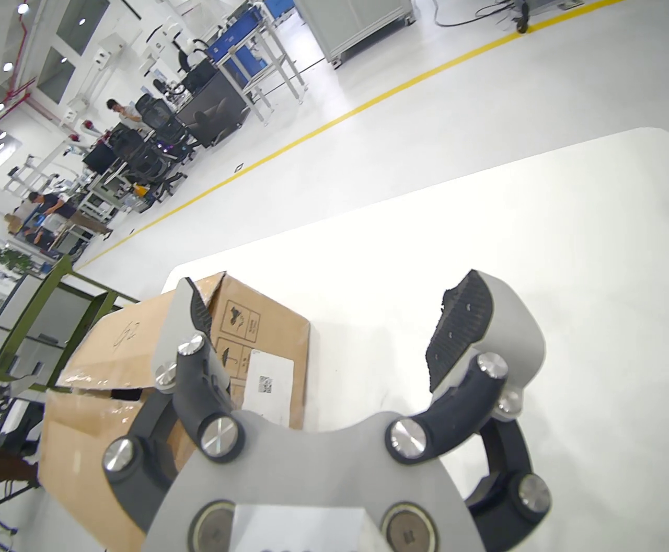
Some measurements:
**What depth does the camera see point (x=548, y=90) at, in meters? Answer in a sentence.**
Point (x=548, y=90) lies at roughly 1.028 m from the camera.

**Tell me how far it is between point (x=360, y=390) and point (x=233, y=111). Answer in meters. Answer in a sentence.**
The straight-line distance between point (x=360, y=390) and point (x=233, y=111) is 4.307 m.

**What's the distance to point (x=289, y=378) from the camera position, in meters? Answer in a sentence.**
In this image, the depth of point (x=289, y=378) is roughly 0.302 m.

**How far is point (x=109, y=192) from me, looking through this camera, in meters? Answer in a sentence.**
The depth of point (x=109, y=192) is 4.167 m.

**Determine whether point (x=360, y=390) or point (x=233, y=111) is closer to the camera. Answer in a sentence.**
Of point (x=360, y=390) and point (x=233, y=111), nearest the camera position is point (x=360, y=390).

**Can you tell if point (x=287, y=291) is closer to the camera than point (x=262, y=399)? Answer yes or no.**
No

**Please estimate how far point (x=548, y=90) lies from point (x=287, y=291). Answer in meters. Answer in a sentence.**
The 3D distance between point (x=548, y=90) and point (x=287, y=291) comes to 1.532 m.

